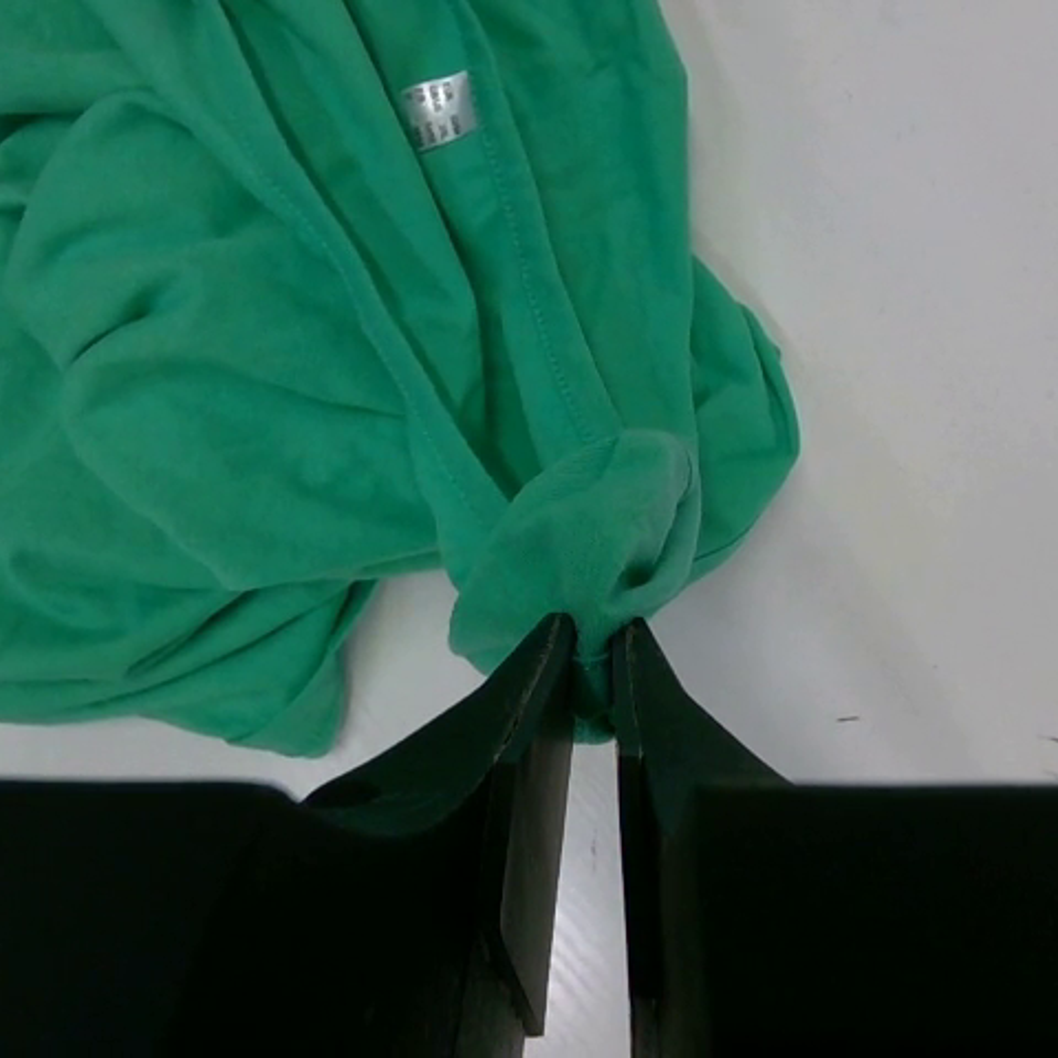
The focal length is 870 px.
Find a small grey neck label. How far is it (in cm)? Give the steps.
Position in the image: (439, 109)
Edge pixels: (408, 120), (472, 103)
Size in the image = √((472 - 408)² + (120 - 103)²) = 66 px
Actual size ≈ 1.6 cm
Distance = focal length × actual size / size in the image = 870 × 1.6 / 66 = 21.1 cm
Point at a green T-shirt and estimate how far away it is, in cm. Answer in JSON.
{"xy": [307, 298], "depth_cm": 19.9}
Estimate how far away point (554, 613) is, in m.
0.14
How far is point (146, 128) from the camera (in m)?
0.19
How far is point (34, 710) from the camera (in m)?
0.23
